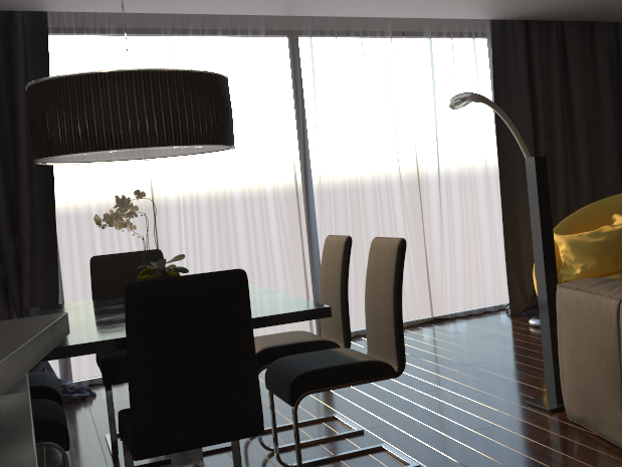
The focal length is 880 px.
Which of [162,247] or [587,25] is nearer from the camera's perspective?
[162,247]

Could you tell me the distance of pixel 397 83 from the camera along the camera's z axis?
7406mm

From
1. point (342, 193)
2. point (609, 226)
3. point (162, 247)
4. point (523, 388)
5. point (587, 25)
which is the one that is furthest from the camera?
point (587, 25)

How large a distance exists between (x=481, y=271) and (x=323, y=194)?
1.65 meters

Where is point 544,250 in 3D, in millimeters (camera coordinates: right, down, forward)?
(1163, 88, 4326)

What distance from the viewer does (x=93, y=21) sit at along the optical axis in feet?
21.4

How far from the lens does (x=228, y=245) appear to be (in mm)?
6840

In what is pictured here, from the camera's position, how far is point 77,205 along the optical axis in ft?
21.3

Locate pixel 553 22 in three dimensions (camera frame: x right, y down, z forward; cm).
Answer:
(211, -186, 751)

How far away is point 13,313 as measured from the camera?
629cm

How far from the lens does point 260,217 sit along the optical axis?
693 cm

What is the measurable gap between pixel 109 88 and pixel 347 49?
4.01 metres

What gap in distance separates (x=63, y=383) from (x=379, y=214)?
2.69 meters

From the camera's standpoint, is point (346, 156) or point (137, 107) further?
point (346, 156)

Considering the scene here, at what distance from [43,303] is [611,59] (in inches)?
206

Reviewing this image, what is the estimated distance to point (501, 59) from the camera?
738cm

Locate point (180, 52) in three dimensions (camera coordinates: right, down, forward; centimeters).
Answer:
(-94, -133, 670)

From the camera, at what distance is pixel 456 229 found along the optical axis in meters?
7.61

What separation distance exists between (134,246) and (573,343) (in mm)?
3693

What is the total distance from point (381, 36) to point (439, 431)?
13.2 ft

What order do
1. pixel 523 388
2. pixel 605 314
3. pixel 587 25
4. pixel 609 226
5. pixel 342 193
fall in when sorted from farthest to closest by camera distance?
1. pixel 587 25
2. pixel 342 193
3. pixel 609 226
4. pixel 523 388
5. pixel 605 314

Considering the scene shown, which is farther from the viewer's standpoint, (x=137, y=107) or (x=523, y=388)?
(x=523, y=388)

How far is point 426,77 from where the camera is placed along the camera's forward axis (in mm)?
7475
